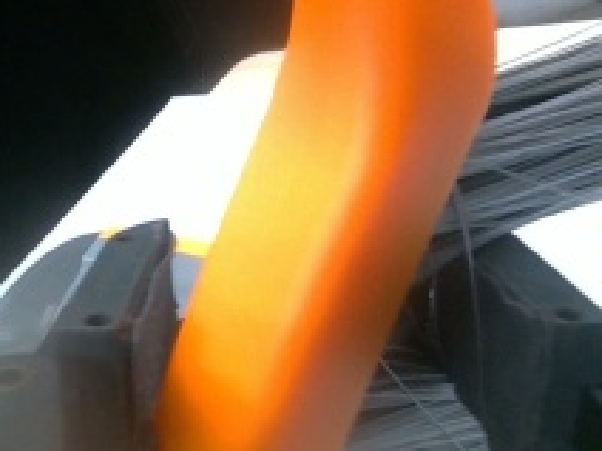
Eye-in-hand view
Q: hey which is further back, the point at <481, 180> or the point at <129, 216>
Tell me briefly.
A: Looks like the point at <129, 216>.
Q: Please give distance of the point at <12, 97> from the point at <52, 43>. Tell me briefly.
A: I'd say 127mm.
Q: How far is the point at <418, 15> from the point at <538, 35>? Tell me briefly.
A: roughly 410mm
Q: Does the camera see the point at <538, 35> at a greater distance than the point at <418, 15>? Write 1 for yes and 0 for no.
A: 1
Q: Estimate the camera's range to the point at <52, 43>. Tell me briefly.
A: Roughly 1092mm from the viewpoint.
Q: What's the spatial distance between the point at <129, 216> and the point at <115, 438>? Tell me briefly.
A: ~385mm
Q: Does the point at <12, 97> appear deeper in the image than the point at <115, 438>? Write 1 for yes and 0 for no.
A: 1
